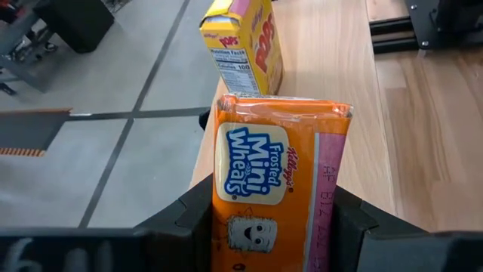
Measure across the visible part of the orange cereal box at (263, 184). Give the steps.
Actual size ≈ 3.6 cm
Edges: (214, 182), (334, 188)
Size in the image = sqrt((334 - 214)^2 + (188 - 182)^2) = 120 px
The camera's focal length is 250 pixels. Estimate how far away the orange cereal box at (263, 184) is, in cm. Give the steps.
Depth = focal length * actual size / size in the image = 250 * 3.6 / 120 = 7.5 cm
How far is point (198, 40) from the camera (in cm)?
219.6
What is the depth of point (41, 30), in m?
2.727
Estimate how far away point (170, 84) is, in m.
1.982
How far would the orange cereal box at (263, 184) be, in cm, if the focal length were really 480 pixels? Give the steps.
Depth = focal length * actual size / size in the image = 480 * 3.6 / 120 = 14.4 cm
